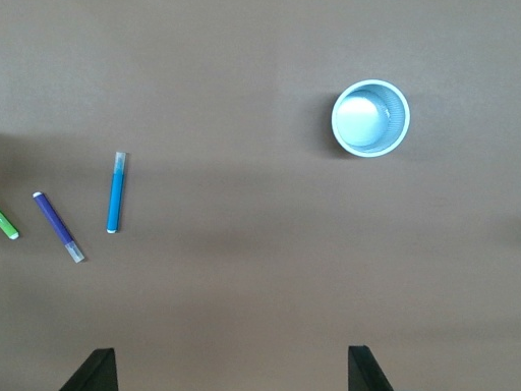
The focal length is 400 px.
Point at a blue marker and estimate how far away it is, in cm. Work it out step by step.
Position in the image: (49, 213)
Edge pixels: (36, 193), (80, 260)
Apparent size = sqrt((80 - 36)**2 + (260 - 193)**2) = 80 px
Actual size ~ 13.0 cm
Depth = focal length * actual size / apparent size = 400 * 13.0 / 80 = 65.0 cm
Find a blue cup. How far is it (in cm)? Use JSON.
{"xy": [370, 117], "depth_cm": 54.6}
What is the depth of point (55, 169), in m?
0.636
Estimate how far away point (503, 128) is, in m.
0.534
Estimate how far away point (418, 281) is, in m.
0.593
